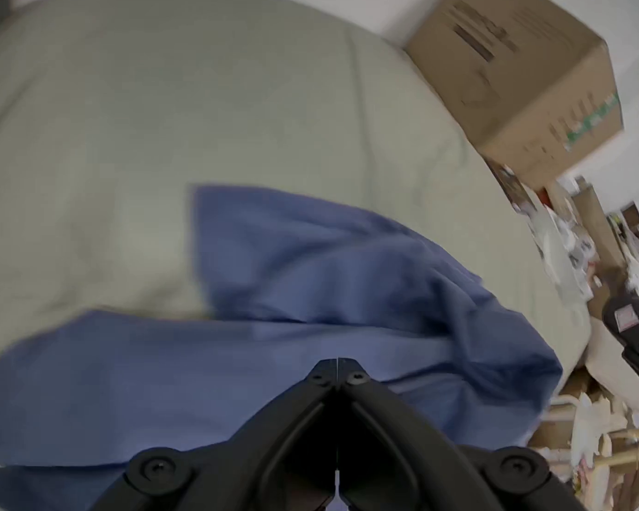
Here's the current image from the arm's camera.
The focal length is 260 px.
(1) Estimate the distance between the camera and the spot at (143, 370). [inches] Return JSON.
Solution: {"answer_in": 5}
(2) Give me the depth of the spot at (145, 67). [inches] Return JSON.
Solution: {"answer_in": 9}
(3) How far off is the spot at (267, 367) from whoever took this picture? [inches] Return JSON.
Solution: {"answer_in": 6}
(4) Which is the far one, the spot at (394, 89) or the spot at (504, 145)? Return JSON.
Solution: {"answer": "spot at (504, 145)"}
(5) Range to the spot at (498, 291)? [inches] Return JSON.
Solution: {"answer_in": 13}
